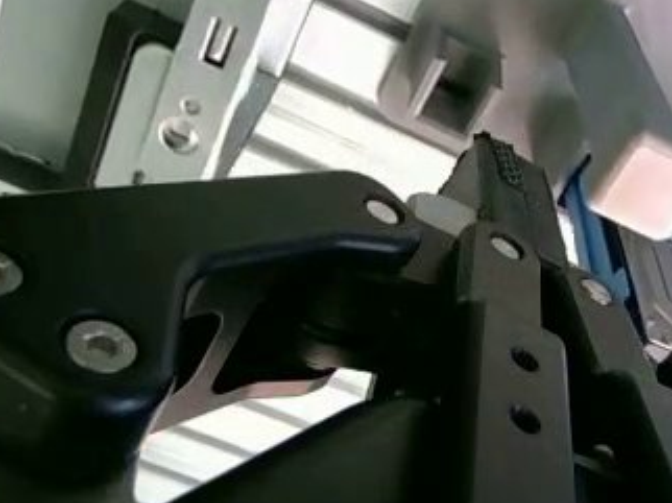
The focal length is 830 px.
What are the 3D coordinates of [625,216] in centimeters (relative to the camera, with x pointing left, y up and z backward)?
(-8.3, 1.0, -23.0)

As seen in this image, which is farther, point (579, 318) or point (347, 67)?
point (347, 67)

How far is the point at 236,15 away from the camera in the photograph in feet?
0.619

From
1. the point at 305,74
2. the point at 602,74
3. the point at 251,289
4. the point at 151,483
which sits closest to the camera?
the point at 251,289

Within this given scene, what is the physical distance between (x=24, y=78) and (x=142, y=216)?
141 millimetres

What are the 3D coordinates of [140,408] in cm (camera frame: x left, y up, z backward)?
(1.7, -1.4, -7.7)

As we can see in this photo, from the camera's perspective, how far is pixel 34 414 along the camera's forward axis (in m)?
0.074

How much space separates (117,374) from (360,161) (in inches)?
12.77

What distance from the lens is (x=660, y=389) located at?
0.328ft

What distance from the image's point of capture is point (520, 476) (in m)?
0.076

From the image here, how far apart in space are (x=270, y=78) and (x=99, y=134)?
15.9 cm

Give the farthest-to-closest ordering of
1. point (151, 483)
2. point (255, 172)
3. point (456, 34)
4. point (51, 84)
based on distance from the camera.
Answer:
point (151, 483) → point (255, 172) → point (456, 34) → point (51, 84)

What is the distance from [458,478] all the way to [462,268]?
0.044 m

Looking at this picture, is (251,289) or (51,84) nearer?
(251,289)

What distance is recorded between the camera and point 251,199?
107mm

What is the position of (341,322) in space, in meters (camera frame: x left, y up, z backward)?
(-0.001, -0.009, -0.111)

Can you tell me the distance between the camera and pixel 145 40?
0.198 m

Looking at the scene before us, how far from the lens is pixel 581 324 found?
11.4cm

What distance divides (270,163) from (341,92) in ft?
0.170

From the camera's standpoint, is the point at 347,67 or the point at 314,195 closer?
the point at 314,195

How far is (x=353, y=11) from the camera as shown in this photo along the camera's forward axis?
356 millimetres

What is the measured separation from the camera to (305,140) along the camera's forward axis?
0.393m

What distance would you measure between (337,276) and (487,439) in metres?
0.035
